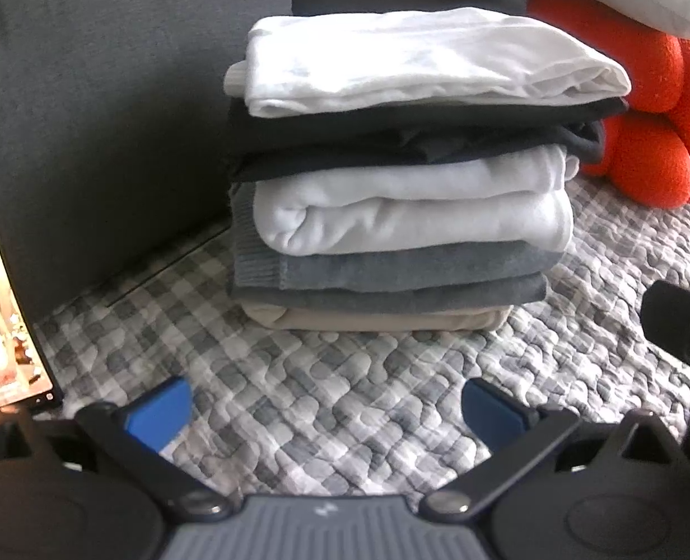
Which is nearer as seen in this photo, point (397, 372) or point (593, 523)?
point (593, 523)

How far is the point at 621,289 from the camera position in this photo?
33.2cm

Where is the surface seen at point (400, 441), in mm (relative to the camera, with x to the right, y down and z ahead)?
(37, 105, 257)

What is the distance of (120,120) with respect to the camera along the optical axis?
0.262 meters

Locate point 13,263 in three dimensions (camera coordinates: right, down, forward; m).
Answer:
(-0.247, -0.013, 0.241)

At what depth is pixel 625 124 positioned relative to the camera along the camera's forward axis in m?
0.402

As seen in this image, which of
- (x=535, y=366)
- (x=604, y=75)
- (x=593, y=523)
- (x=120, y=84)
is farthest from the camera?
(x=535, y=366)

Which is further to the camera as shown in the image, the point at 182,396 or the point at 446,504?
the point at 182,396

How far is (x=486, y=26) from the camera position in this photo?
0.210 metres

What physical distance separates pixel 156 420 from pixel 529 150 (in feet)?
0.647

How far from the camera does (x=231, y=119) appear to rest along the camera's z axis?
0.166 m

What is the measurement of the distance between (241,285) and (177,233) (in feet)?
0.505

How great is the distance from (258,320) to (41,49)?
0.267 metres

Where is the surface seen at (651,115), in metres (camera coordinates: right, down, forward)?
(0.389, -0.206, 0.393)

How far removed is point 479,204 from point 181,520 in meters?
0.199

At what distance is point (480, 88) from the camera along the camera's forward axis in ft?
0.512

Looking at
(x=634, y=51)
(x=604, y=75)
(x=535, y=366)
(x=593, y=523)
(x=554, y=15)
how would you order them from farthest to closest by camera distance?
(x=554, y=15)
(x=634, y=51)
(x=535, y=366)
(x=604, y=75)
(x=593, y=523)

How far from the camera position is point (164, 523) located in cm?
5.2

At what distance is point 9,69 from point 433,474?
0.408 metres

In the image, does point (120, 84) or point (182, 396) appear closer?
point (182, 396)

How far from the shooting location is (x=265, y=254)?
216 millimetres

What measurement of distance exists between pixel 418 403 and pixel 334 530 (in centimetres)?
23.1

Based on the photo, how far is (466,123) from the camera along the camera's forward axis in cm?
16.5
